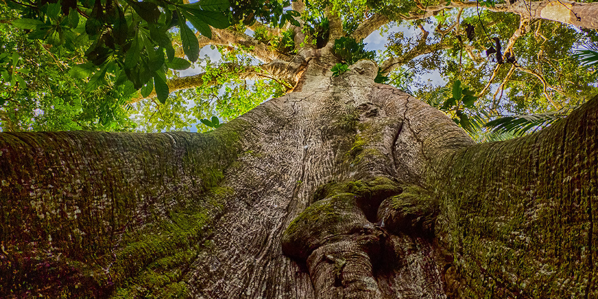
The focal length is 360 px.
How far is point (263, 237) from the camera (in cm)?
265.9
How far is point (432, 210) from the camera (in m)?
2.408
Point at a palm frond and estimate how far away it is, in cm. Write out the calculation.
Location: (526, 121)
Edges: (484, 126), (576, 107)
Size in the image = √((576 − 484)² + (126 − 107)²) = 94 px
Actual size ≈ 104.5 cm
Distance = focal length × actual size / size in the image = 360 × 104.5 / 94 = 400.2 cm
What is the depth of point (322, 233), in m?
2.337
